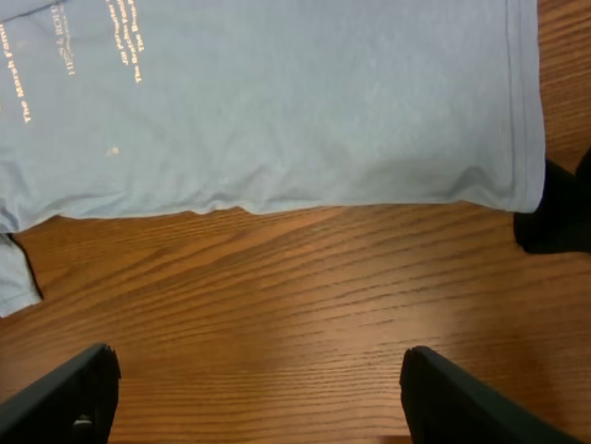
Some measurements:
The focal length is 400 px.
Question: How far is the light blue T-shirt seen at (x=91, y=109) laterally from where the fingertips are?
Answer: 138mm to the left

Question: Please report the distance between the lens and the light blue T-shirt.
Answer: 325mm

